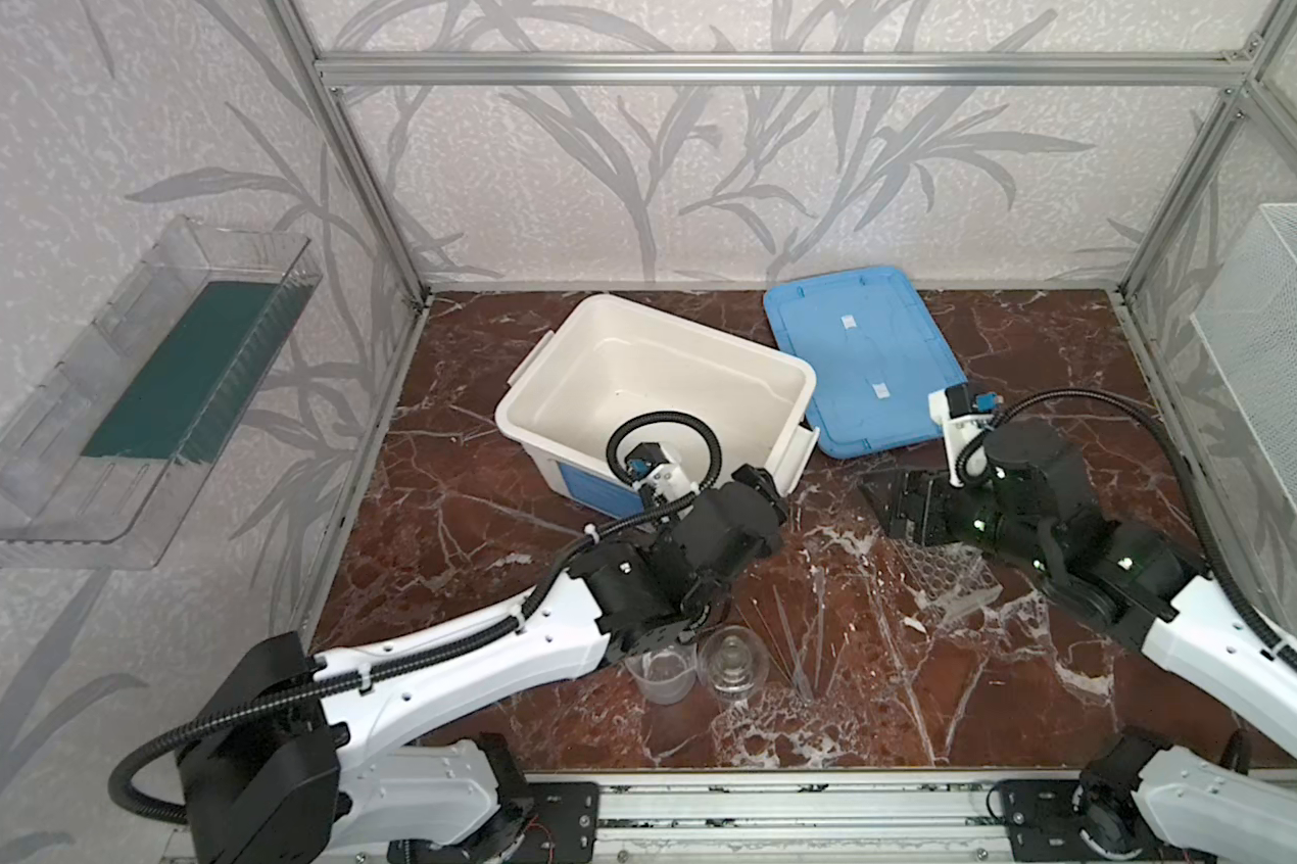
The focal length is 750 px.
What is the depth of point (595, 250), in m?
1.23
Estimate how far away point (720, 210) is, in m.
1.17
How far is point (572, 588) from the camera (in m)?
0.55
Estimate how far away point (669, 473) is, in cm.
72.9
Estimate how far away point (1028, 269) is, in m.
1.27
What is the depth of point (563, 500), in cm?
98.6
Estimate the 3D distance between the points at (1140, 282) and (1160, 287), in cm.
3.4
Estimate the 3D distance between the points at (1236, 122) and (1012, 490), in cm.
74.6
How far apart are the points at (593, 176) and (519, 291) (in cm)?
25.2
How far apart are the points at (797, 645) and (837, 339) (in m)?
0.48
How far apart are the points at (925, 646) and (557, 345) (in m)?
0.57
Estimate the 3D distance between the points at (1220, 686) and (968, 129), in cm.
78.3
